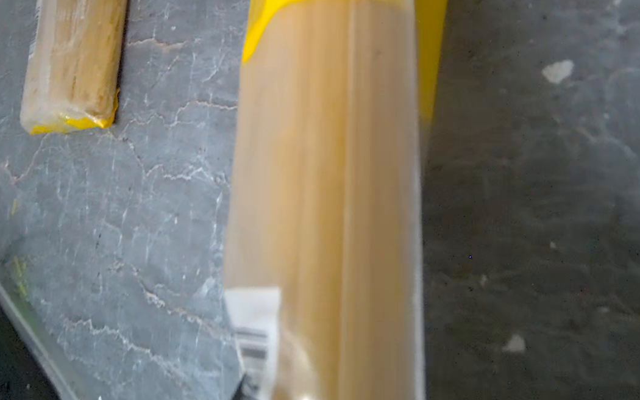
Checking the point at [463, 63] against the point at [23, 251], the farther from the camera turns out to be the point at [23, 251].
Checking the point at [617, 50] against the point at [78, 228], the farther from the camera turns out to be the point at [78, 228].
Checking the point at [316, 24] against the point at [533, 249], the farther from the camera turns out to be the point at [533, 249].
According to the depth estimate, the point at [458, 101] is 127 millimetres from the camera.
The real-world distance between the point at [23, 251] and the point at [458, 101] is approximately 321 millimetres.
